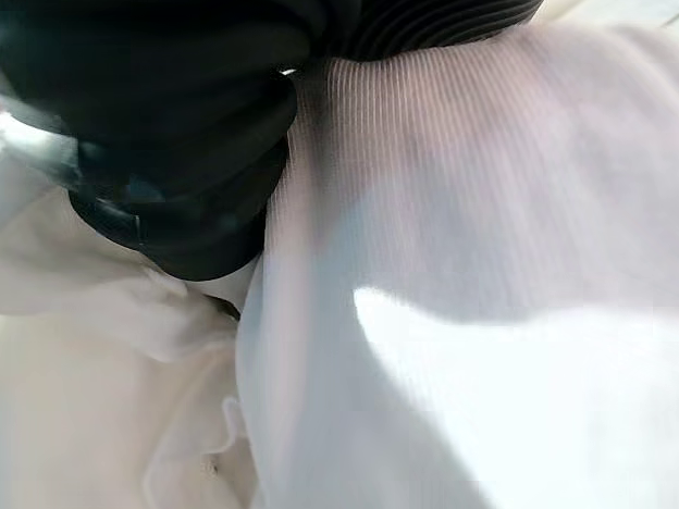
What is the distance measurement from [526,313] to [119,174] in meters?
0.074

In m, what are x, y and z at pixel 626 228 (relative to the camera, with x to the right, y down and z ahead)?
(0.057, -0.005, 0.071)

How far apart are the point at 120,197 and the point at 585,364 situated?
8.6cm

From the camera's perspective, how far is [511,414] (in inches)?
2.52

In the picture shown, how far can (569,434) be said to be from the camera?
0.204ft

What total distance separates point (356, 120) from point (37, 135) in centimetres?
5.2

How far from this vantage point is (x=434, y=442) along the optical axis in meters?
0.065

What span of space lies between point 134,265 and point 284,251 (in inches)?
1.51

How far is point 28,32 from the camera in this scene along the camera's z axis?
0.122 ft

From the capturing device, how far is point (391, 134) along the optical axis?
6.5cm

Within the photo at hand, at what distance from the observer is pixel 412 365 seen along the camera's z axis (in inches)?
2.64

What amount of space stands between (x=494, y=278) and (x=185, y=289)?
0.069 m

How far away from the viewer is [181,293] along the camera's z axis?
0.082 meters

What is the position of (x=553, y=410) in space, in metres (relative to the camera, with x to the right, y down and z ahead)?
(0.039, 0.029, 0.063)

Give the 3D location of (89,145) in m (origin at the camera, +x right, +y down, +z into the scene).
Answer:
(-0.037, -0.016, 0.050)

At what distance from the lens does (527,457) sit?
0.203 feet

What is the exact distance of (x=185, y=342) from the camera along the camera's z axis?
87mm

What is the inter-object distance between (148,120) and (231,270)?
0.108 ft
